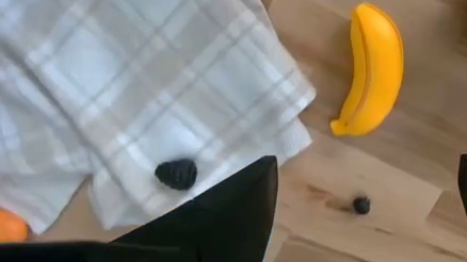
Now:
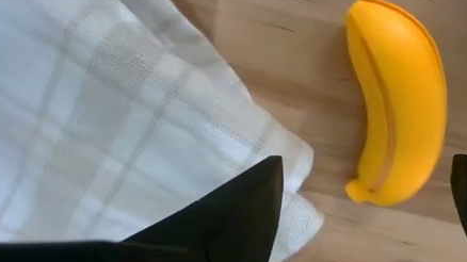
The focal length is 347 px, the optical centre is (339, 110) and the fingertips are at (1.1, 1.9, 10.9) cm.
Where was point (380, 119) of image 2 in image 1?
[361, 78]
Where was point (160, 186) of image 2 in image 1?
[216, 93]
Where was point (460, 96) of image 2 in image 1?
[410, 79]
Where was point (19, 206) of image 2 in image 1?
[114, 90]
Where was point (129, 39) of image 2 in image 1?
out of view
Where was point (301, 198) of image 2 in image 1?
[299, 121]
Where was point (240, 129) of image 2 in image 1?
[279, 63]
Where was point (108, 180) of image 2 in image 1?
[182, 83]
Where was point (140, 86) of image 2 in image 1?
[229, 24]
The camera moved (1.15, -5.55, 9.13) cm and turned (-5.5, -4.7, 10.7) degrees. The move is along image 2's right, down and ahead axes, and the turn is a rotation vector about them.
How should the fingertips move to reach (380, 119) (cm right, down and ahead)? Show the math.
In image 1: (361, 78)
Lens distortion: small
Corrected for the turn = (361, 78) rotated by (5.5, 4.7, -10.7) degrees = (381, 37)
Shift in y = 37 - 119 = -82 px
Pixels from centre = 37 - 110 = -73 px
Depth = (focal length * move down - pixels from centre * move ahead) / shift = (347 * (-5.55) - (-73) * 9.13) / (-82) = (-1925.85 - (-666.49)) / (-82) = -1259.36 / (-82) = 15.4 cm
Right of the camera = (x - centre x) * depth / focal length = (380 - 339) * 15.4 / 347 = 1.8 cm
Down from the camera = (y - centre y) * depth / focal length = (119 - 110) * 15.4 / 347 = 0.4 cm
Offset = (right, down, depth) - fingertips = (1.8, 0.4, 15.4) - (1.1, 1.9, 10.9) = (0.7, -1.5, 4.5) cm
If I closed now, would that point be between the fingertips? no
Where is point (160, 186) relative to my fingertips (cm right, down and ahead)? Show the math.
In image 1: (216, 93)
Lens distortion: small
Corrected for the turn = (216, 93) rotated by (5.5, 4.7, -10.7) degrees = (242, 81)
Shift in y = 81 - 186 = -105 px
Pixels from centre = 81 - 110 = -29 px
Depth = (focal length * move down - pixels from centre * move ahead) / shift = (347 * (-5.55) - (-29) * 9.13) / (-105) = (-1925.85 - (-264.77)) / (-105) = -1661.08 / (-105) = 15.8 cm
Right of the camera = (x - centre x) * depth / focal length = (160 - 339) * 15.8 / 347 = -8.2 cm
Down from the camera = (y - centre y) * depth / focal length = (186 - 110) * 15.8 / 347 = 3.5 cm
Offset = (right, down, depth) - fingertips = (-8.2, 3.5, 15.8) - (1.1, 1.9, 10.9) = (-9.3, 1.6, 4.9) cm
If I closed now, would that point be between the fingertips? no
